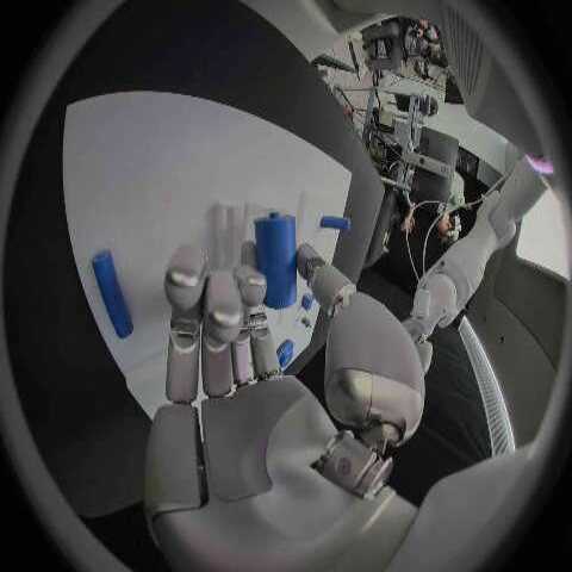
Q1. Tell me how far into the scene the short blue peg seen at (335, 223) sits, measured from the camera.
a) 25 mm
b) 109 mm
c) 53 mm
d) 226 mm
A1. d

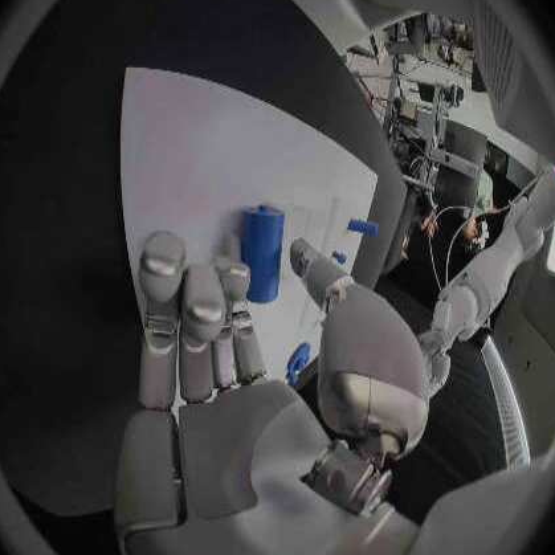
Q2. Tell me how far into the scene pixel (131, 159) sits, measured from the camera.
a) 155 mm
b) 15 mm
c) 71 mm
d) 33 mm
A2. c

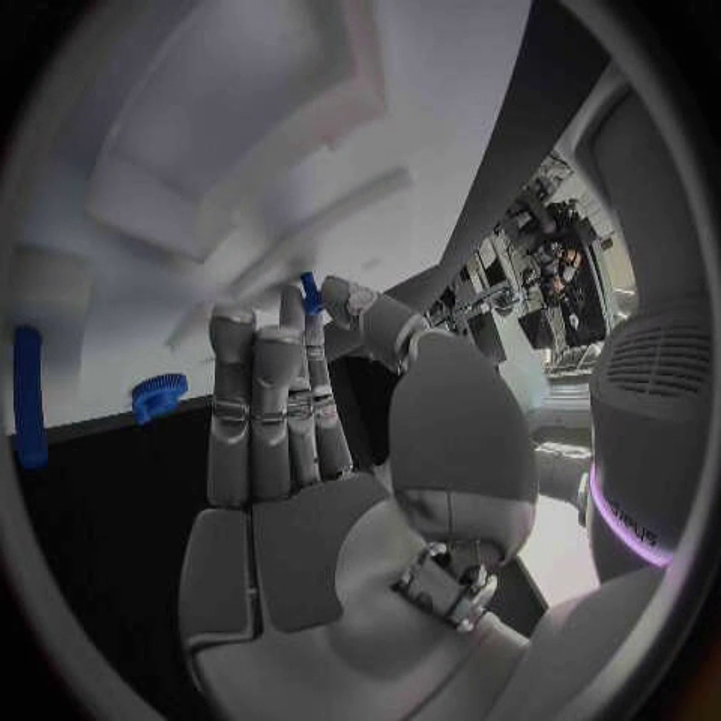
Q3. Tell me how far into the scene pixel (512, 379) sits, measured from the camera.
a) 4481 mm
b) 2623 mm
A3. b

